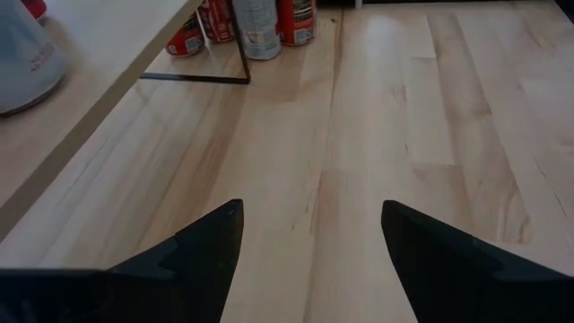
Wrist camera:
With one ping from a sonar on the camera, would it pick up the echo off the red can at pixel [186, 44] before the one off the white can at pixel [32, 61]? no
Relative to the white can at pixel [32, 61], does the red can at pixel [186, 44] belong to the foreground or the background of the shot? the background
